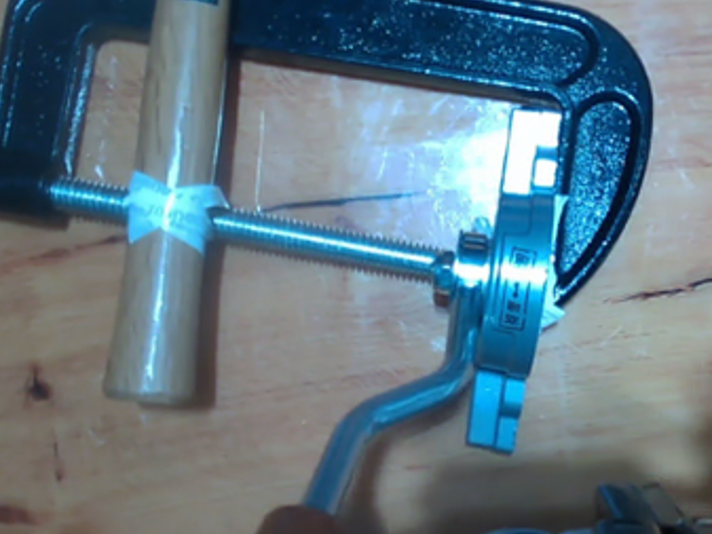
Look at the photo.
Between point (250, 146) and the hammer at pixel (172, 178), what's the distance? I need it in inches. 2.3 in.
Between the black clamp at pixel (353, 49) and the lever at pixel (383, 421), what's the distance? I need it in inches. 7.7 in.
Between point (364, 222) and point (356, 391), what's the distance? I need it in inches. 3.1 in.
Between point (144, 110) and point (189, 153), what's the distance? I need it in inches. 1.1 in.
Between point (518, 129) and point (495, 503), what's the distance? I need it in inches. 6.7 in.
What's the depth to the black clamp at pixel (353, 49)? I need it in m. 0.442 m.
